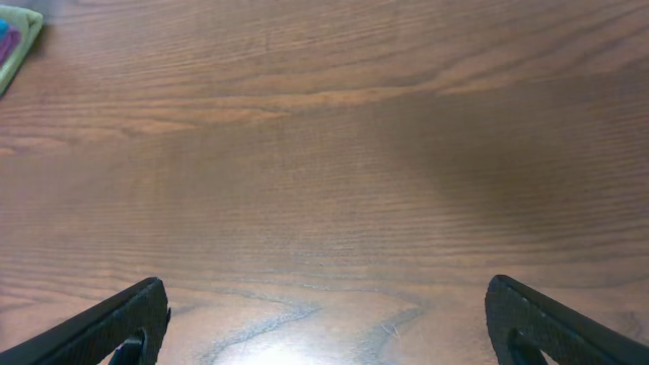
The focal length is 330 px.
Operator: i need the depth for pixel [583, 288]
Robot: 22.7 cm.
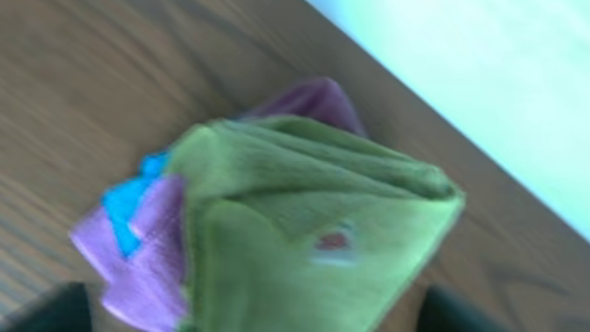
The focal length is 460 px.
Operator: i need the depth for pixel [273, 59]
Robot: 38.6 cm.
